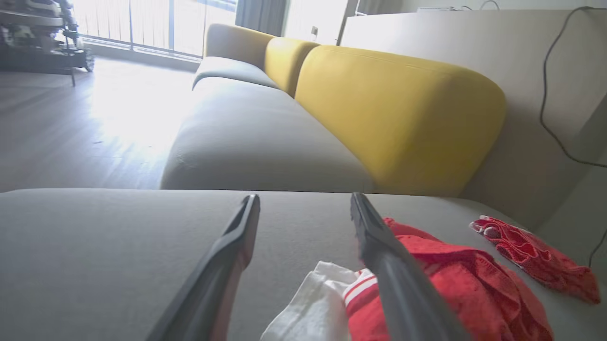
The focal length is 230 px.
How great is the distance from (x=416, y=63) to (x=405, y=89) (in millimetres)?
96

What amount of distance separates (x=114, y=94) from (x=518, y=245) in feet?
7.50

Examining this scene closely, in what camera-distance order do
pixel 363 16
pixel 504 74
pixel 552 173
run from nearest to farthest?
pixel 552 173, pixel 504 74, pixel 363 16

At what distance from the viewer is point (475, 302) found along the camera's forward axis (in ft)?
0.65

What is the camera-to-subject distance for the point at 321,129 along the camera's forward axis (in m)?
0.93

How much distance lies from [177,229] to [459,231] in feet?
1.61

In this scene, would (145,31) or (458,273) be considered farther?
(145,31)

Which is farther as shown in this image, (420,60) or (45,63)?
(45,63)

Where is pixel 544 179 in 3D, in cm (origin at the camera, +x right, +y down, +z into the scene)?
(63.8, 4.2, 58.4)

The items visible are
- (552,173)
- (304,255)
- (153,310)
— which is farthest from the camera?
(552,173)

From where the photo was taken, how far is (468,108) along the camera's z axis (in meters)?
0.60

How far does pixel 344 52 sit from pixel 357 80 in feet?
0.87

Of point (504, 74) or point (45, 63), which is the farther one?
point (45, 63)

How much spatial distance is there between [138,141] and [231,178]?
955 millimetres

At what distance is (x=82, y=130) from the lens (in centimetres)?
115.9

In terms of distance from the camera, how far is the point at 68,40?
1.82 metres

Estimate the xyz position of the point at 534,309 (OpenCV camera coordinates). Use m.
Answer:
(0.232, 0.146, 0.216)

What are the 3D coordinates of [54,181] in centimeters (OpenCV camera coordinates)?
(-91.9, 6.9, 82.1)

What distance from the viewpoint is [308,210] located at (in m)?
0.39

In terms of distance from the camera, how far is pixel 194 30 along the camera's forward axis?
2.89 m

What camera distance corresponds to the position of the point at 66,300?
193 millimetres

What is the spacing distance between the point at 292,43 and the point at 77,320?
5.813ft

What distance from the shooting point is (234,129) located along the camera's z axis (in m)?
0.70
